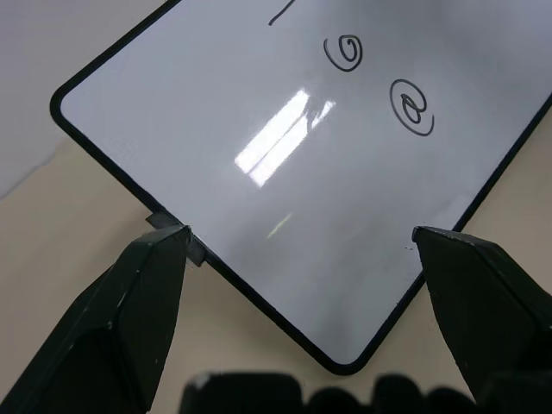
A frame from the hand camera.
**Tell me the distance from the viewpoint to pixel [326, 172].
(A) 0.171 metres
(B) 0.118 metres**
(A)

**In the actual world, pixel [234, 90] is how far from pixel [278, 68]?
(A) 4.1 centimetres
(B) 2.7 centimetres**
(B)

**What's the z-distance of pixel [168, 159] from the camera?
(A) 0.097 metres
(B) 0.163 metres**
(B)

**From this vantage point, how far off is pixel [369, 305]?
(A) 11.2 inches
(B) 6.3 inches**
(B)

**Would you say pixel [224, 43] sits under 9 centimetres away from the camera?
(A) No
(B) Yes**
(A)

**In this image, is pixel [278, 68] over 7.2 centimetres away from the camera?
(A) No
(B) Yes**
(B)

